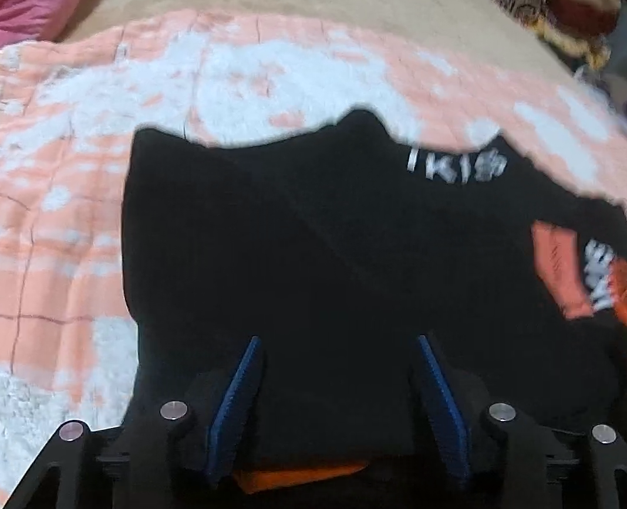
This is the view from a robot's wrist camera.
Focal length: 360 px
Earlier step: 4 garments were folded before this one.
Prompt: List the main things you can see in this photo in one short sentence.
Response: A black garment with white lettering and orange patches lies on a peach and white patterned cloth, with black gripper parts along the bottom edge.

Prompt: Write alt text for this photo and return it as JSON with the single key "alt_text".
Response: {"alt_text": "Black garment with white letters and orange patches on a peach and white patterned cloth, seen from above a black gripper."}

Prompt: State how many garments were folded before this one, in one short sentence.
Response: 4 garments were folded before this one.

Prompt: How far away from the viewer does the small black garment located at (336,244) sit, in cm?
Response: Roughly 17.2 cm

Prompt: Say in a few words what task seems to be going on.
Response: Folding or handling a garment

